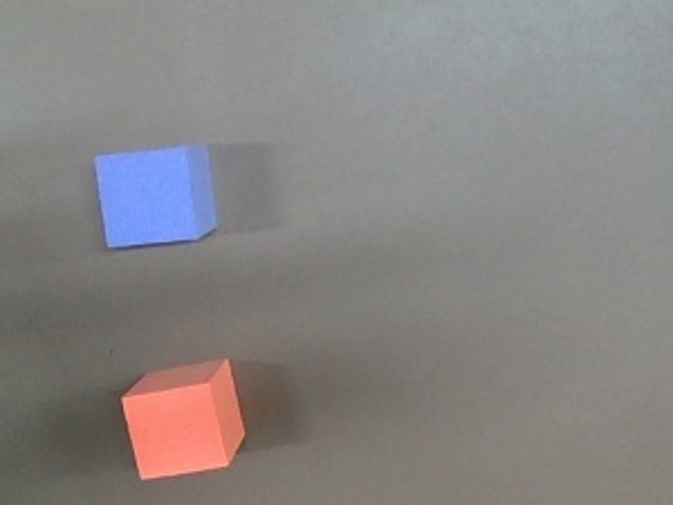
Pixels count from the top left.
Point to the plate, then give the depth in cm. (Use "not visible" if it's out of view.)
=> not visible
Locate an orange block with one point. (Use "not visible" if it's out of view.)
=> <185, 418>
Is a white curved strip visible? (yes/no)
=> No
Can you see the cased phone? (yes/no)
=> No
